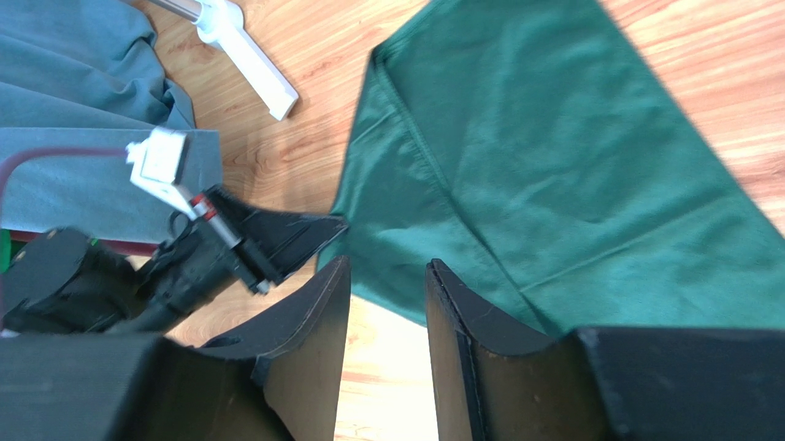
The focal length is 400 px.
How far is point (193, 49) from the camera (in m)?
0.543
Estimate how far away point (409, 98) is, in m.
0.357
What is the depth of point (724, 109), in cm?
23.9
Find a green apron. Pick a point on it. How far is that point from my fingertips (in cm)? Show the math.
Where the fingertips would meet: pixel (386, 264), depth ≈ 14.9 cm
Green apron: pixel (535, 173), depth ≈ 29.5 cm
Ahead = object depth - fingertip depth = 29.5 - 14.9 = 14.6 cm
Right of the fingertips ≈ 11.1 cm
Down from the fingertips ≈ -5.1 cm
Total distance = √(ahead² + right² + down²) = √(14.6² + 11.1² + (-5.1)²) = 19.0 cm
